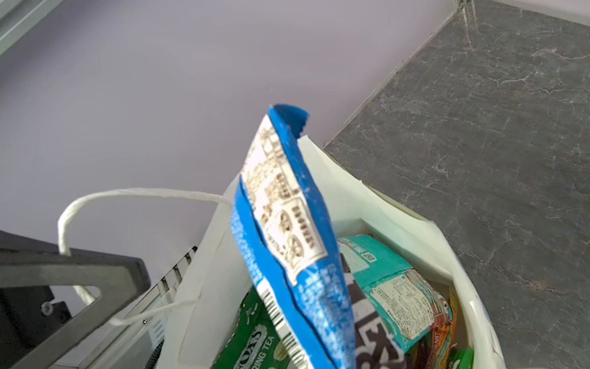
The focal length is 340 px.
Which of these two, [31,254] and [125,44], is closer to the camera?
[31,254]

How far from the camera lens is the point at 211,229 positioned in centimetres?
24.9

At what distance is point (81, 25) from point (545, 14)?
67.2 cm

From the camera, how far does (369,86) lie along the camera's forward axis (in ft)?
2.189

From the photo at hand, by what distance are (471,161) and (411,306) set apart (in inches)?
13.45

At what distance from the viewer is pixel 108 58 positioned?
18.89 inches

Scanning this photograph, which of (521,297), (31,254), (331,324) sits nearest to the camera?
(331,324)

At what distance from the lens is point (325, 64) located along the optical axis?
1.993 feet

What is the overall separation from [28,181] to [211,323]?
15.24 inches

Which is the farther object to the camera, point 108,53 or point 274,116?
point 108,53

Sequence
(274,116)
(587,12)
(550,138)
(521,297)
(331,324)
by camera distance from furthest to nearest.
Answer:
(587,12)
(550,138)
(521,297)
(274,116)
(331,324)

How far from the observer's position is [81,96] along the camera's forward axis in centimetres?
48.8

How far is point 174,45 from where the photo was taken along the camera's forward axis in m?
0.503

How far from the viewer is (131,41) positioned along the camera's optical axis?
481 millimetres

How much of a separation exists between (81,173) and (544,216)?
1.999 feet

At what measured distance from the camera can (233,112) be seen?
57.7 cm

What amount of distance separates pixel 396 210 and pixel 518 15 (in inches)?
22.12

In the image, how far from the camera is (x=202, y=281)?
0.240 meters

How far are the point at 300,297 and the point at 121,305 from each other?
11.1 centimetres

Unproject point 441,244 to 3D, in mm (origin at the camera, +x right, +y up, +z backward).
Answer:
(91, -34, -196)

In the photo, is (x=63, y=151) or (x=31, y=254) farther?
(x=63, y=151)

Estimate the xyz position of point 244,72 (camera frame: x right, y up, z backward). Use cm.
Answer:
(-6.8, 15.5, -55.7)

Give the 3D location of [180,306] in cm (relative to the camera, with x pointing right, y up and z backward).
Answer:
(-6.8, -7.2, -22.8)
